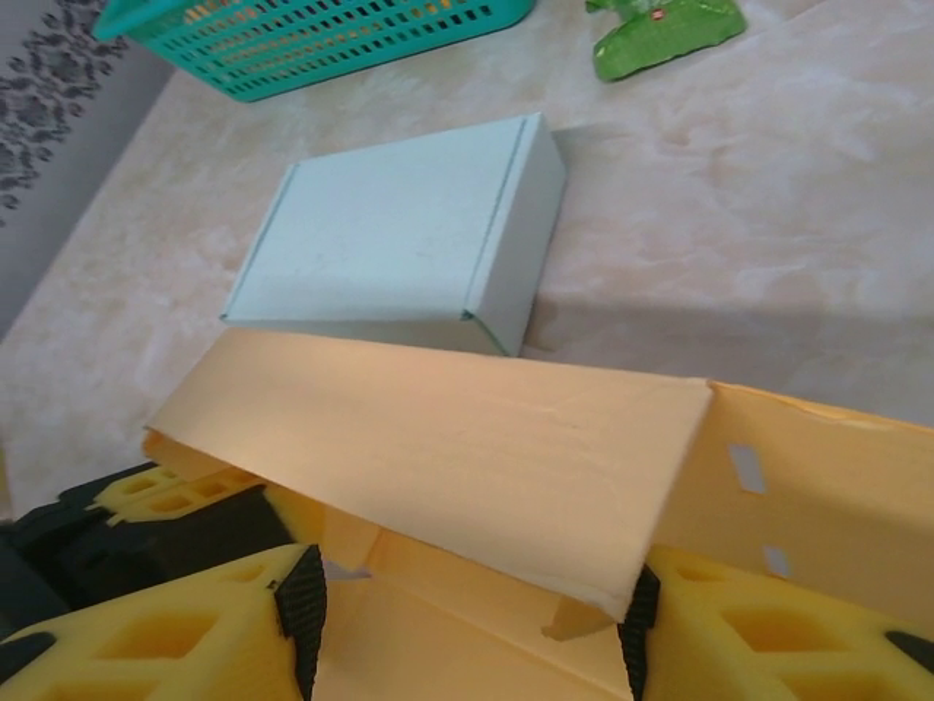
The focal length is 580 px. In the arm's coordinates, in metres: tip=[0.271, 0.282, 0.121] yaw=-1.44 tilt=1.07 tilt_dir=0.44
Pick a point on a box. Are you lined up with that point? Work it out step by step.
Box: at (410, 241)
Where the gripper would land if lowered vertically: (471, 573)
Gap right in the picture ≈ -0.063 m
Gap up in the picture ≈ 0.149 m
Picture right, in the arm's axes = (cos(yaw), sin(yaw)) = (cos(-1.44), sin(-1.44)) = (0.130, -0.991)
Picture up, in the arm's axes = (-sin(yaw), cos(yaw)) = (0.991, 0.130)
Move = gap right × picture right + gap up × picture up = -0.063 × (0.130, -0.991) + 0.149 × (0.991, 0.130) = (0.139, 0.082) m
New position = tip + move = (0.271, 0.282) + (0.139, 0.082) = (0.410, 0.364) m
Length of the move = √(0.139² + 0.082²) = 0.161 m
Lined up (within 0.02 m)? 0.161 ≥ 0.02, so no
